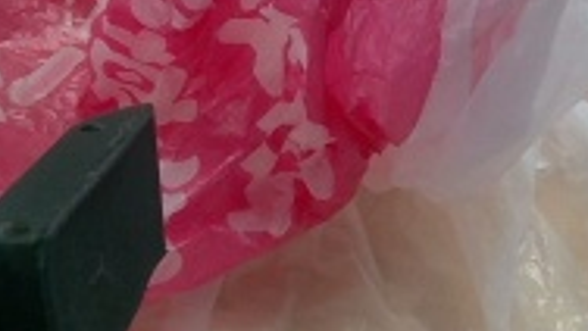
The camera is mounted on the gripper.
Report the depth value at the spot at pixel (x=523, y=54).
Approx. 12.2 centimeters.
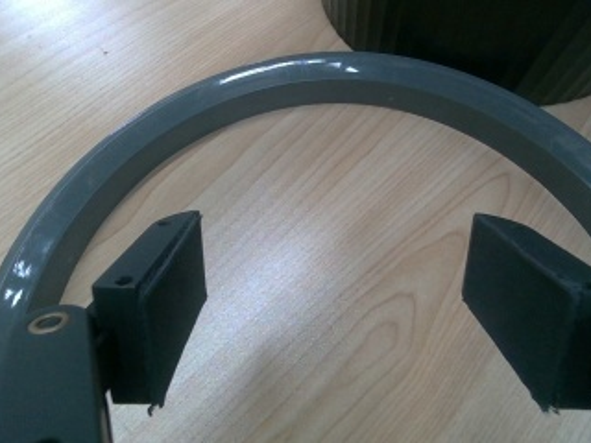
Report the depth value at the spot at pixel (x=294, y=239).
Approx. 17.1 centimeters.
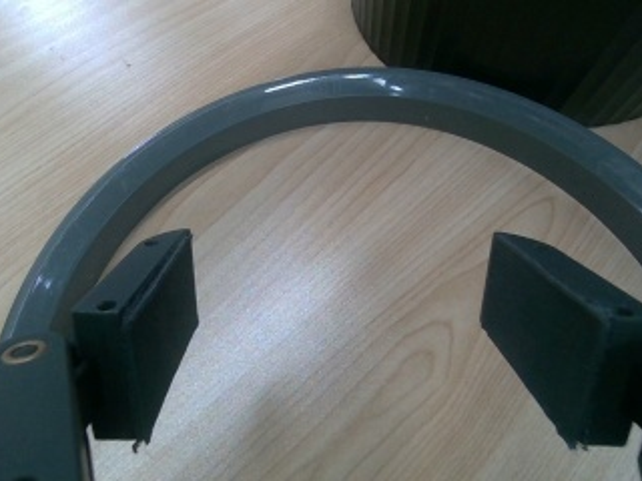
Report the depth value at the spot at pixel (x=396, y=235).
Approx. 18.4 centimeters.
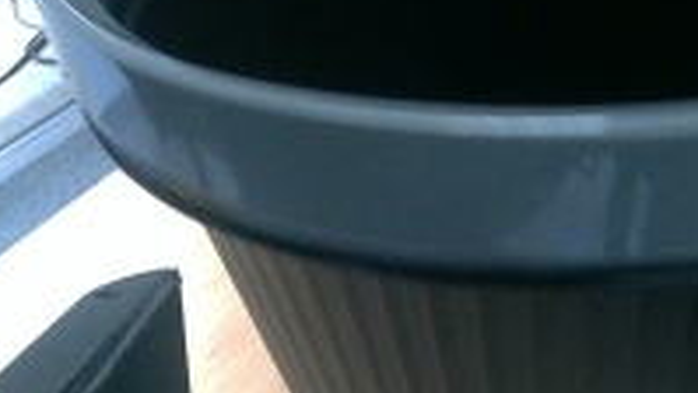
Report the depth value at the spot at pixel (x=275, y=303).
Approx. 17.4 centimeters.
